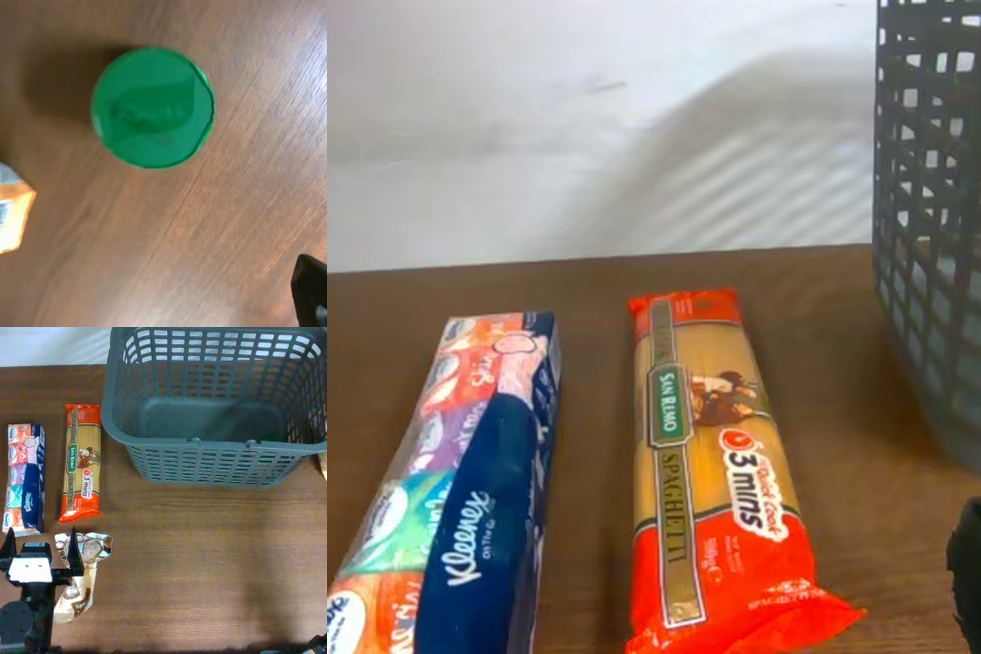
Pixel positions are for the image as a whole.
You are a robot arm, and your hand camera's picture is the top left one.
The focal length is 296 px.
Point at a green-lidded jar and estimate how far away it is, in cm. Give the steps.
Location: (152, 107)
Opposite edges: (91, 108), (214, 108)
Size in the image = 214 - 91 = 123 px
Physical size ~ 6.5 cm
Depth = focal length * physical size / size in the image = 296 * 6.5 / 123 = 15.6 cm
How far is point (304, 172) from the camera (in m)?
0.257
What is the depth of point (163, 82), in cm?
15.2
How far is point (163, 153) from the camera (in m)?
0.165
